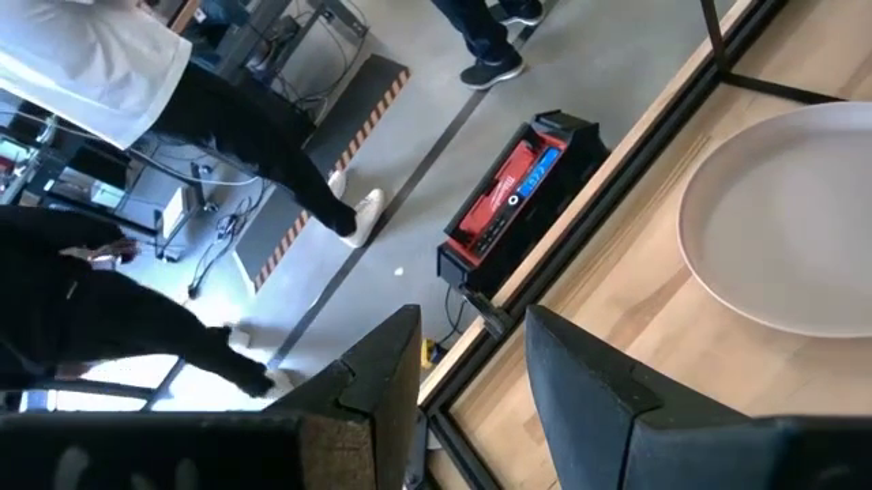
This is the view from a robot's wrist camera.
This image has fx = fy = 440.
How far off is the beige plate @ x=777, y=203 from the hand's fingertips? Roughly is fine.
About 37 cm
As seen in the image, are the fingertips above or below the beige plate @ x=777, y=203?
Below
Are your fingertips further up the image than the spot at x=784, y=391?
Yes
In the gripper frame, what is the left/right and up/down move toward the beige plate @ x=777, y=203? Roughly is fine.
Right: 27 cm, down: 3 cm
